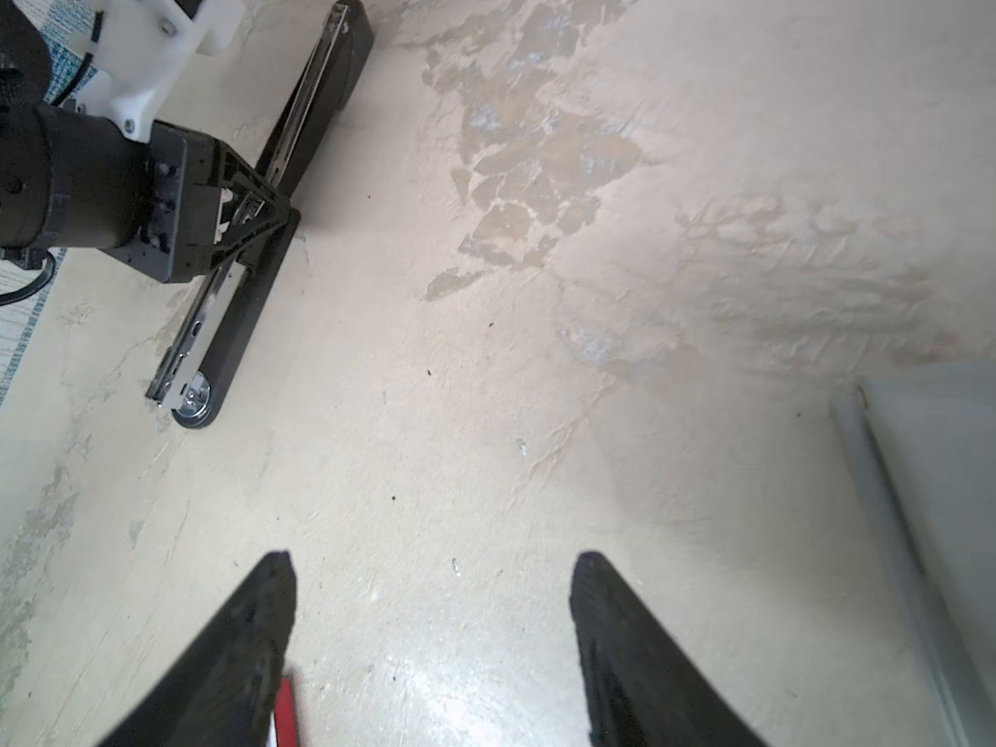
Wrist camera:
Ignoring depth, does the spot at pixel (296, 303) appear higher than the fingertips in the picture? Yes.
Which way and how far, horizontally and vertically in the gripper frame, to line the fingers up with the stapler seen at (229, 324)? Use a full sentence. The in-plane displacement from the gripper axis to the stapler seen at (229, 324) amounts to 135 millimetres to the left and 70 millimetres down.
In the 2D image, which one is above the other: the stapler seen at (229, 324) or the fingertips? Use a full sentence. In the 2D image, the stapler seen at (229, 324) is above the fingertips.
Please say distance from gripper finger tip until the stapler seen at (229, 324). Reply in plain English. Straight-line range from the fingertips to the stapler seen at (229, 324): 276 millimetres.
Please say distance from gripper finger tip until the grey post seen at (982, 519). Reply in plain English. Straight-line range from the fingertips to the grey post seen at (982, 519): 146 millimetres.
